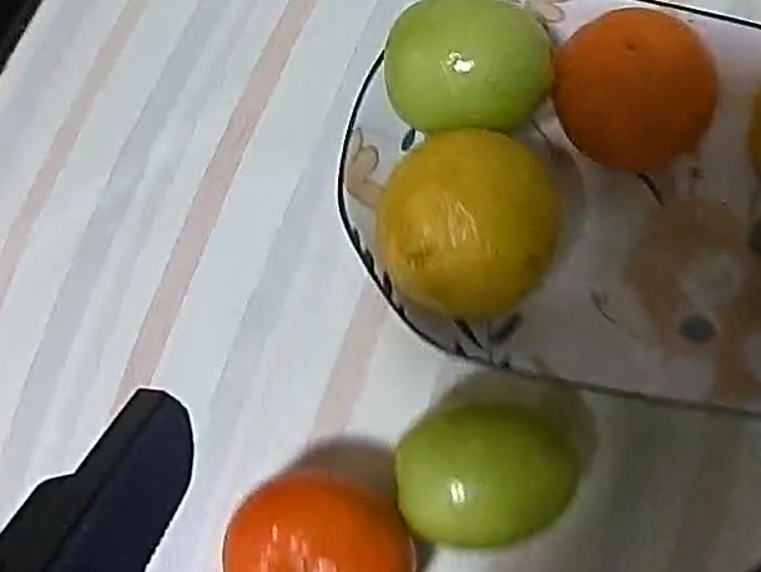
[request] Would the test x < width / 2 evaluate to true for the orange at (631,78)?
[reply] no
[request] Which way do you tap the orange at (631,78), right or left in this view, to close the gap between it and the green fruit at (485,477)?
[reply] left
